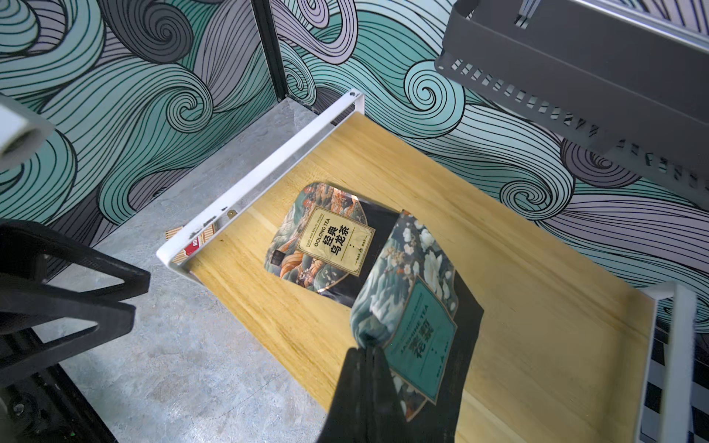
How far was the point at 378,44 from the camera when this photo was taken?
49.3cm

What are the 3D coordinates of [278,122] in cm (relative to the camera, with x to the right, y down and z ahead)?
(-22.4, -24.7, 68.2)

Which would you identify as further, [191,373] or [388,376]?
[191,373]

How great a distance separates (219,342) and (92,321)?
0.356 metres

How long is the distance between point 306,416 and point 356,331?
0.424 metres

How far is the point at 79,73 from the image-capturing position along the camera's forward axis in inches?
15.94

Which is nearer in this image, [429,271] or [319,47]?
[429,271]

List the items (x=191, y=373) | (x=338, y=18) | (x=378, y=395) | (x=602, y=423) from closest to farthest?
1. (x=378, y=395)
2. (x=602, y=423)
3. (x=191, y=373)
4. (x=338, y=18)

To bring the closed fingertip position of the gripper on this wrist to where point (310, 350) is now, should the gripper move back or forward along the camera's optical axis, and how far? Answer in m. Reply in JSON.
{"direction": "forward", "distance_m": 0.063}

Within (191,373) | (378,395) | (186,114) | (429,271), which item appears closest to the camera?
(378,395)

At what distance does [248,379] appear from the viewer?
0.426m

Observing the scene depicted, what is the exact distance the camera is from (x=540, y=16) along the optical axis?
0.302m

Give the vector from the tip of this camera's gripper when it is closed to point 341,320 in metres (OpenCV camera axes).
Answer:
(-0.013, 0.013, 0.070)

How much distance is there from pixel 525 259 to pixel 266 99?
76.7 cm

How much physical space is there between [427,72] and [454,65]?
0.214 meters

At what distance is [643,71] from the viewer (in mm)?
281

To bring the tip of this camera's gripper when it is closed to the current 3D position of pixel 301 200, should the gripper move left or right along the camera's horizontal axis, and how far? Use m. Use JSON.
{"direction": "left", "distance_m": 0.048}

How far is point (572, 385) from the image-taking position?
16.0cm

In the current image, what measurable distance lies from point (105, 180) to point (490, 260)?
0.705 metres

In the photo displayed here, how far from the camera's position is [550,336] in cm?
17.3

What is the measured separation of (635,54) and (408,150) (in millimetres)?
288

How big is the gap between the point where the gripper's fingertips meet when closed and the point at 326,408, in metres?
0.079

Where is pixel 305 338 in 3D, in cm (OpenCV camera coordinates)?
(-3.5, 7.2, 16.0)

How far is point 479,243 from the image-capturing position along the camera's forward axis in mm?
199

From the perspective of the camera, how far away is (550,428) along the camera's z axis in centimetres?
14.9

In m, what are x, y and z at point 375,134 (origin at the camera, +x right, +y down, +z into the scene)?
(0.014, -0.076, 0.240)

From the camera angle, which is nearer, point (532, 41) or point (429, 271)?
point (429, 271)
